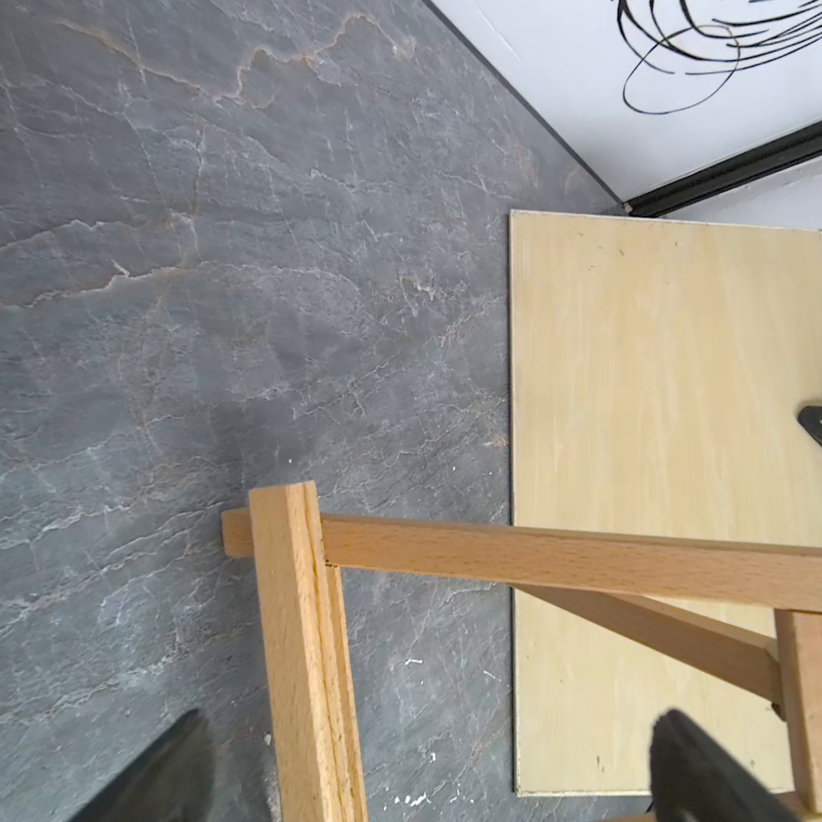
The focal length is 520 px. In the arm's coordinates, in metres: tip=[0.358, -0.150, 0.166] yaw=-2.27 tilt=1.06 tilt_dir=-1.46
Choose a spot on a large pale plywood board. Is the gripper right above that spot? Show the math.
Large pale plywood board: pixel (674, 335)
Where the gripper would land: (108, 640)
Error right in the image ≈ 0.393 m
Error up in the image ≈ 0.210 m
Image right, in the arm's axes = (cos(yaw), sin(yaw)) = (cos(-2.27), sin(-2.27)) = (-0.644, -0.765)
Image up, in the arm's axes = (-sin(yaw), cos(yaw)) = (0.765, -0.644)
Move = error right × image right + error up × image up = 0.393 × (-0.644, -0.765) + 0.210 × (0.765, -0.644) = (-0.092, -0.436) m
Target = tip + move = (0.358, -0.150) + (-0.092, -0.436) = (0.266, -0.586) m
Distance to move = √((-0.092)² + (-0.436)²) = 0.446 m
Lined up (within 0.02 m)? 0.446 ≥ 0.02, so no
